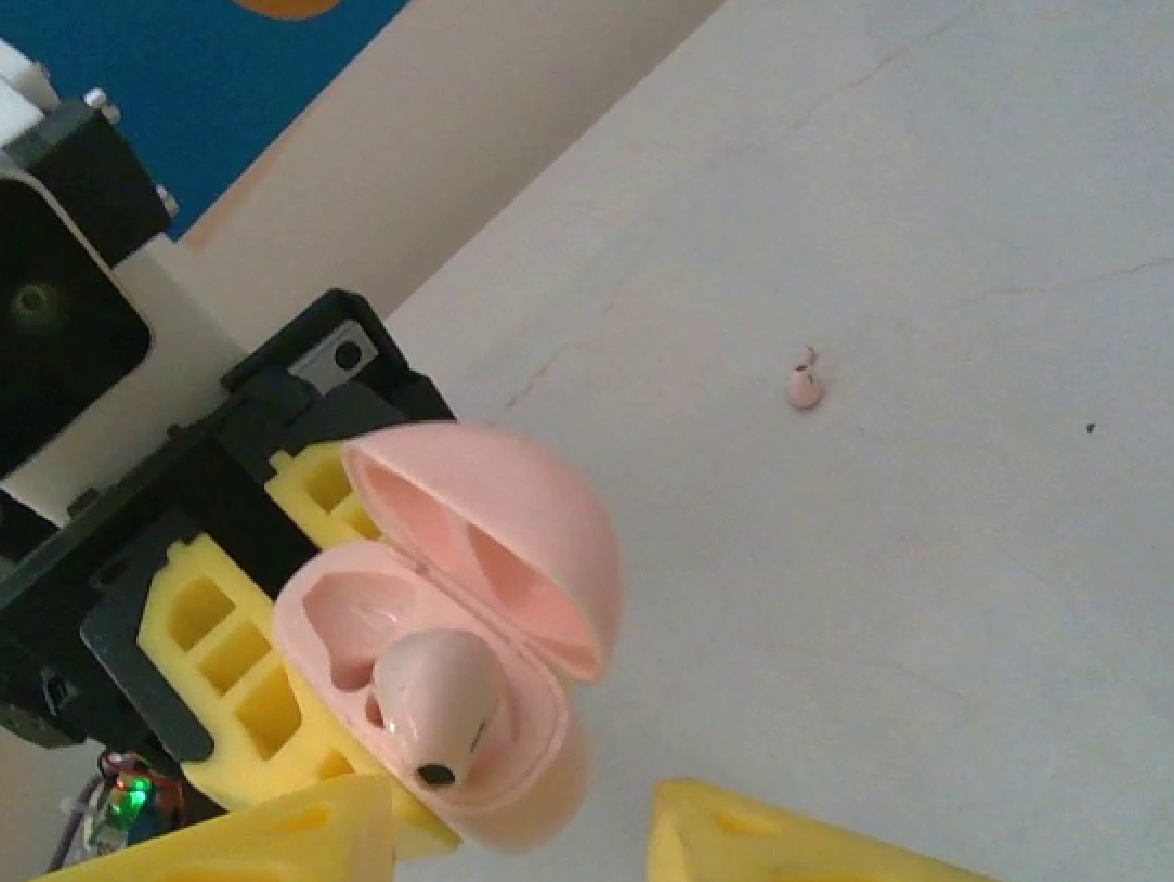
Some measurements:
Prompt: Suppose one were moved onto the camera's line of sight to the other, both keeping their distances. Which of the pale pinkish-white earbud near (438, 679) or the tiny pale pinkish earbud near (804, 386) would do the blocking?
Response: The pale pinkish-white earbud.

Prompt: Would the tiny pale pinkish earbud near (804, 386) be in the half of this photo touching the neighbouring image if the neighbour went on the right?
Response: Yes.

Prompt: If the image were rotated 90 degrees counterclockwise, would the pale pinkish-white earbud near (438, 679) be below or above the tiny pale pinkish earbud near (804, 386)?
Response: Below.

